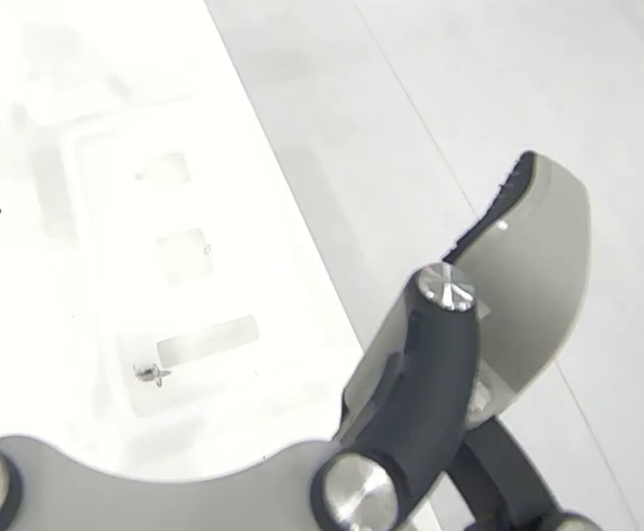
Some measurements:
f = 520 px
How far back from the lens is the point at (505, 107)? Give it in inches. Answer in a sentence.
The camera sees the point at (505, 107) at a depth of 59.2 in.
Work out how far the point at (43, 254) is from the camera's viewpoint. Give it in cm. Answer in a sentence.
In camera coordinates, the point at (43, 254) has a depth of 48.7 cm.
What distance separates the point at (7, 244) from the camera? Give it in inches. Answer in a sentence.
The point at (7, 244) has a depth from the camera of 18.7 in.
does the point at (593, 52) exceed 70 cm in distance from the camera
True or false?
true
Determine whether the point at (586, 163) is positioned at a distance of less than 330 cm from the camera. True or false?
true
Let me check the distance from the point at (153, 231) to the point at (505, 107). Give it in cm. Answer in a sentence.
Taking depth into account, the point at (153, 231) and the point at (505, 107) are 127.1 cm apart.
